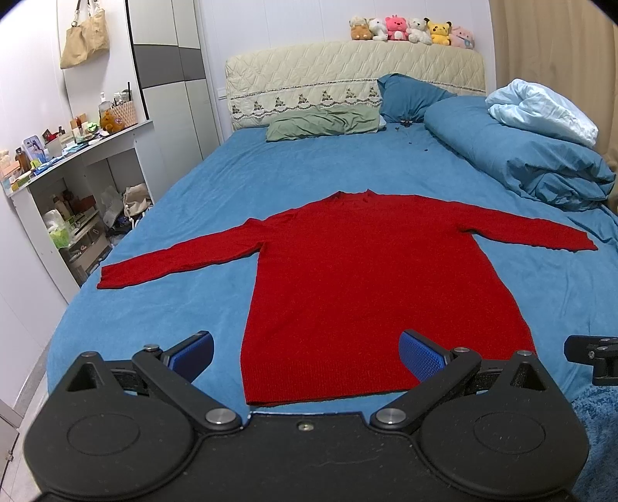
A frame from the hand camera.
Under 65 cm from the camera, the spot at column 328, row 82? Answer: No
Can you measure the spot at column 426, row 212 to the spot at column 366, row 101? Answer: 1499 mm
